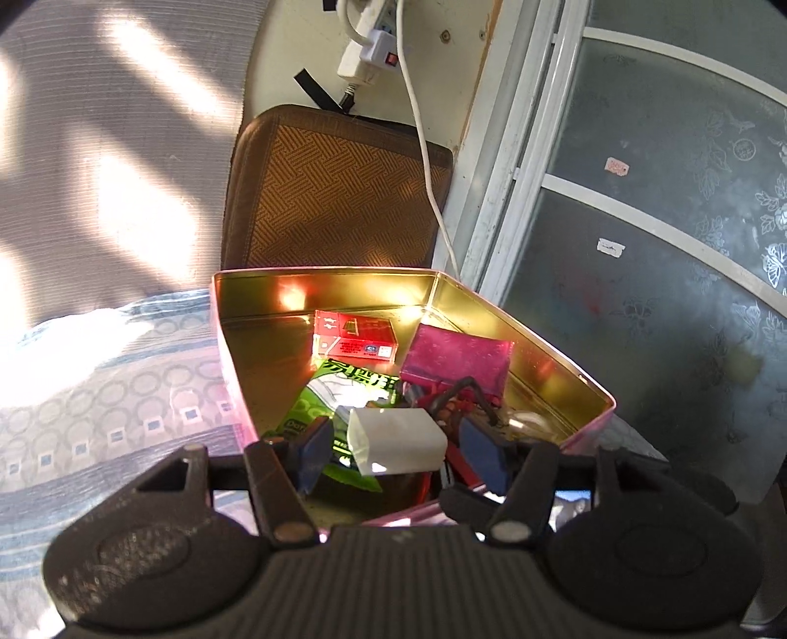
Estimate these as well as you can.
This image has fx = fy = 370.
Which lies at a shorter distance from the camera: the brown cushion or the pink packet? the pink packet
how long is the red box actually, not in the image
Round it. 0.09 meters
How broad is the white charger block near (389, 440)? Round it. 0.06 meters
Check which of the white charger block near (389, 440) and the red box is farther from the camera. the red box
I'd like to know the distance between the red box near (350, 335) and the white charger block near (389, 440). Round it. 0.19 meters
